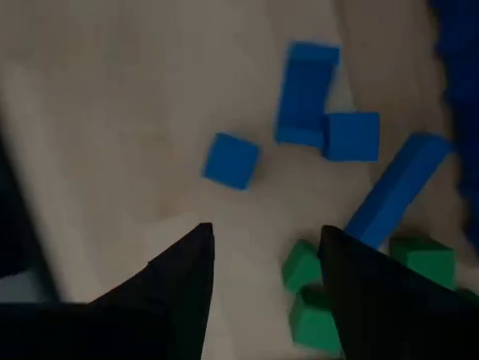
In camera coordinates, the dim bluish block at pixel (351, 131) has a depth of 7.9in.
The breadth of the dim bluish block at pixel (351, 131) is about 1.3in.
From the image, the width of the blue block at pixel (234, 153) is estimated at 1.1in.
